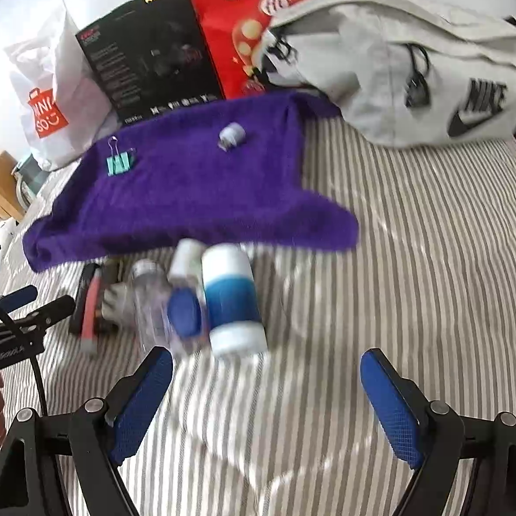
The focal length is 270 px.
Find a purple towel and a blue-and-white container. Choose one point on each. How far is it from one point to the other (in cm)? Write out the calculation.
Purple towel: pixel (185, 188), depth ≈ 27.1 cm
Blue-and-white container: pixel (238, 332), depth ≈ 15.8 cm
Gap in the image plane ≈ 14.8 cm
Depth gap = 27.1 − 15.8 = 11.3 cm
Straight-line distance = √(gap in the image plane² + depth gap²) = √(14.8² + 11.3²) = 18.6 cm
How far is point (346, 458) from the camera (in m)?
0.138
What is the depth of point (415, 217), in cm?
20.8
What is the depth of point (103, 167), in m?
0.341
